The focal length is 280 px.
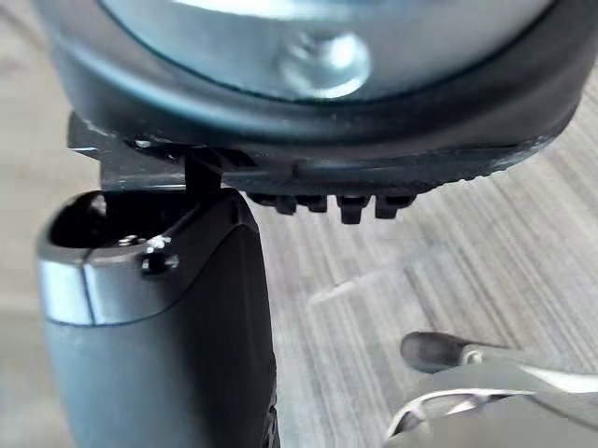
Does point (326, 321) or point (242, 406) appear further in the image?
point (326, 321)

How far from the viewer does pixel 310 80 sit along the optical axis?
0.047m

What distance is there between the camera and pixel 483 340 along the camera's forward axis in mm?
486

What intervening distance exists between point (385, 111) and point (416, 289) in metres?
0.534

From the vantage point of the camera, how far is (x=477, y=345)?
0.466m

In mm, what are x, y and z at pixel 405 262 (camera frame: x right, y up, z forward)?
(193, -67, 542)

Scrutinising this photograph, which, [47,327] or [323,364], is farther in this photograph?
[323,364]

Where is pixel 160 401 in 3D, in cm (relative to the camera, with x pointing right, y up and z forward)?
(-2.5, -3.0, 4.8)

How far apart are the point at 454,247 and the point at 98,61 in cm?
57.4

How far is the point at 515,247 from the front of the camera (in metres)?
0.499

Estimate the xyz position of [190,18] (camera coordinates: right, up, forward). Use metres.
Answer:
(-0.018, 0.032, 0.043)

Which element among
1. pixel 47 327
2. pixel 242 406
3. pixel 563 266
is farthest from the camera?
pixel 563 266

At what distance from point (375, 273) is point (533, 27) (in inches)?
21.04

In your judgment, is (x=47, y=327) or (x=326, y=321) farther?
(x=326, y=321)

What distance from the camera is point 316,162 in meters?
0.065

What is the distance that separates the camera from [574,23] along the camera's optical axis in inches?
1.68

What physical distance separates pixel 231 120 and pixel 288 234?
1.858ft

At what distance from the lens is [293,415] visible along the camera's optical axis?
1.774ft

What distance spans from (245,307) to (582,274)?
0.625 meters

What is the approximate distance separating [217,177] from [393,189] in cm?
4.8

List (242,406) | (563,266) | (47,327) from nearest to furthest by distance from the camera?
(47,327) → (242,406) → (563,266)

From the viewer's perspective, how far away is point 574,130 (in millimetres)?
508

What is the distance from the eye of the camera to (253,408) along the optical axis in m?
0.066
